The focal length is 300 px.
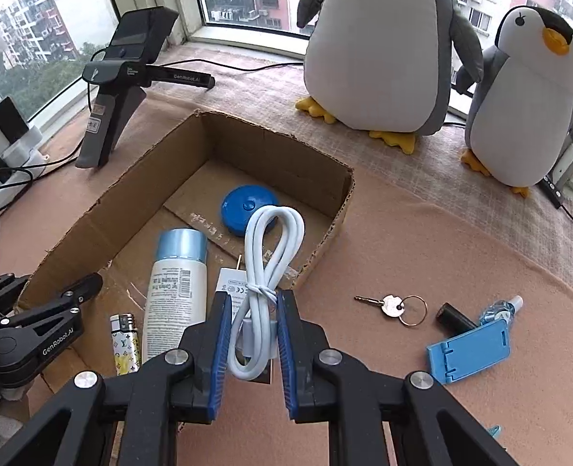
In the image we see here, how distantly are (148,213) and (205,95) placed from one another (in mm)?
203

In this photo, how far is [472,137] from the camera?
270mm

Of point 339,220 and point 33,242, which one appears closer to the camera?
point 339,220

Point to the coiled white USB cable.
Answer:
(268, 268)

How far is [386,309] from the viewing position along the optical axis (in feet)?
0.704

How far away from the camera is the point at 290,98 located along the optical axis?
0.354 metres

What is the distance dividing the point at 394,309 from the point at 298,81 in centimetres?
31.8

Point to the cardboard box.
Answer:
(342, 196)

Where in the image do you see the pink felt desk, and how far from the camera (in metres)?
(366, 443), 0.051 metres

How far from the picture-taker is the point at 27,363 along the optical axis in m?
0.109

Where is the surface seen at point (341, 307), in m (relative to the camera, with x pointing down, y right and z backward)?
(0.056, 0.042, -0.218)

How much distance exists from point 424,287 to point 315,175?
0.127 meters

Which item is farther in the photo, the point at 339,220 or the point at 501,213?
the point at 501,213

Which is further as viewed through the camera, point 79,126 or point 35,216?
point 79,126

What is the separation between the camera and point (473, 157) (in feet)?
0.933

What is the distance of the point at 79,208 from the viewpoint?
0.270m

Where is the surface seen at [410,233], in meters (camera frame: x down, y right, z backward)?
(0.002, 0.110, -0.249)

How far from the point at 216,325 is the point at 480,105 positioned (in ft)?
1.042

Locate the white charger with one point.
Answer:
(232, 281)

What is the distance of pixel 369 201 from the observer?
26.7cm

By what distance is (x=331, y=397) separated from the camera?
0.229 feet
